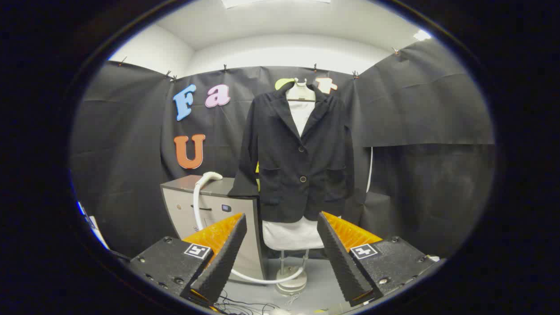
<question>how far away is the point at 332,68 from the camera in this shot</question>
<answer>About 1.070 meters</answer>
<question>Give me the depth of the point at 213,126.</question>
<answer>About 1.027 meters</answer>
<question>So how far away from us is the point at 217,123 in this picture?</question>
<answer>About 1.028 meters</answer>
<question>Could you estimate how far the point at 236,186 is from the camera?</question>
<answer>About 0.573 meters</answer>
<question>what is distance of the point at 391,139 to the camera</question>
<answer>About 0.738 meters</answer>
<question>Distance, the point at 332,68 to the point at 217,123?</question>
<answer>About 1.174 meters</answer>
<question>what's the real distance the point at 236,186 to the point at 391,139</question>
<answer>About 0.950 meters</answer>
